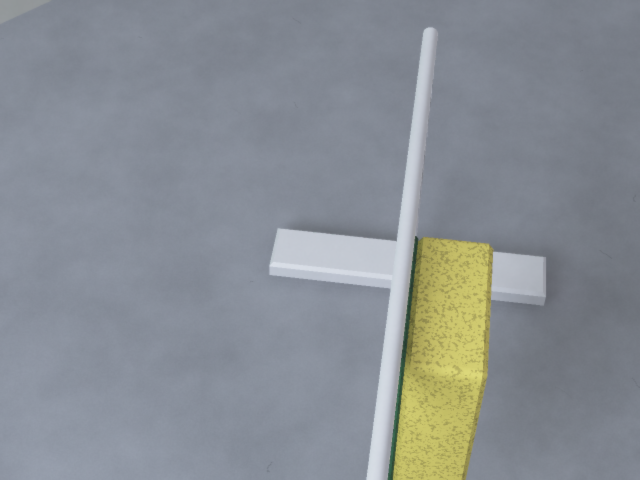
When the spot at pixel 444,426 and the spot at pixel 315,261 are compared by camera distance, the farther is the spot at pixel 315,261.
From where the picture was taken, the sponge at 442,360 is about 40.1 centimetres away.
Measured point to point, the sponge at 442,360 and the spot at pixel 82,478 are 24.2 centimetres apart.
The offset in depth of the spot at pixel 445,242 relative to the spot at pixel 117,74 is -32.4 centimetres.
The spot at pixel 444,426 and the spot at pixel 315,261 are 22.6 centimetres apart.
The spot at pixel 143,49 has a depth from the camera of 78.0 centimetres.
